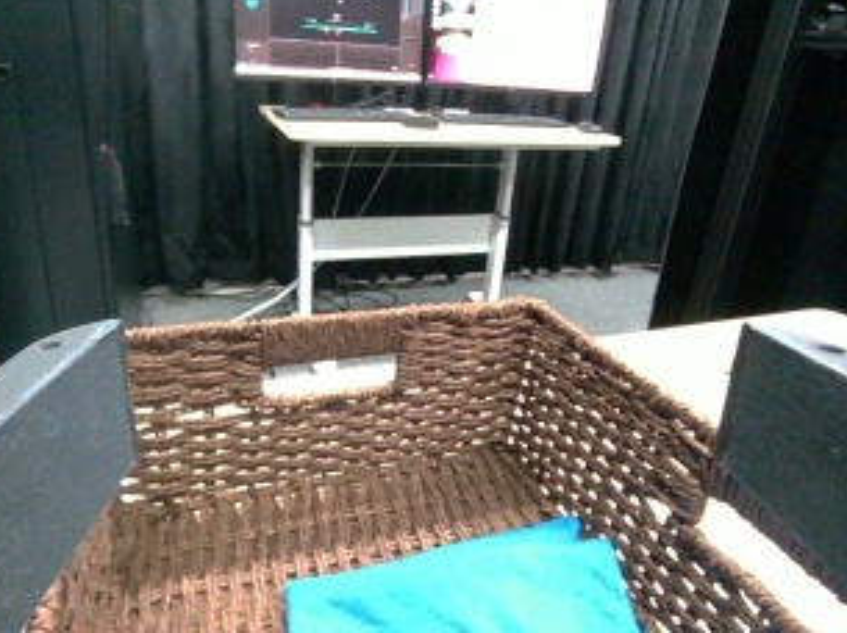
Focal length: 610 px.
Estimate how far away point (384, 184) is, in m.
2.325
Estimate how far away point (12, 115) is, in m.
1.259
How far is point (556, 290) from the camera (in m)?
2.649
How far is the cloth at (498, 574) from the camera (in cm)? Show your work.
Real span ~ 13.2 cm
Edges: (337, 574), (620, 574)
Apparent span = 620 - 337 = 283 px
Distance = focal length * real span / apparent span = 610 * 13.2 / 283 = 28.5 cm
